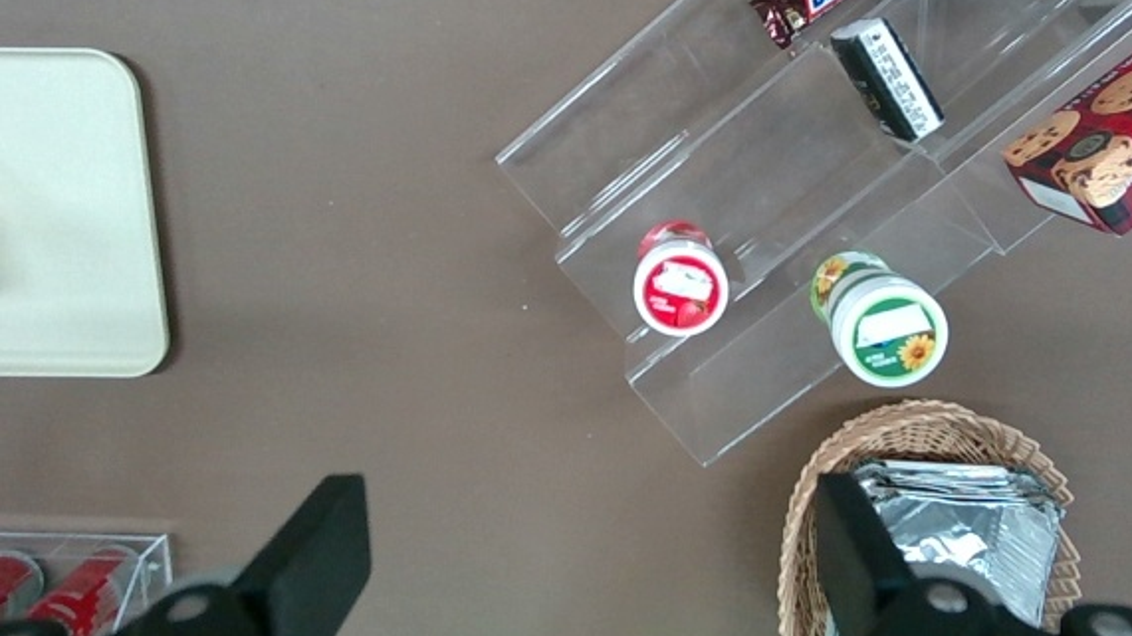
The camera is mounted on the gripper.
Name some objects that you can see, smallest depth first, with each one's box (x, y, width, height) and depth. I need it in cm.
1. white cup with green label: [811, 252, 137, 136], 36.5 cm
2. white cup with red label: [632, 220, 98, 117], 39.7 cm
3. chocolate candy bar: [831, 18, 113, 125], 42.9 cm
4. silver foil packet: [852, 460, 213, 166], 57.9 cm

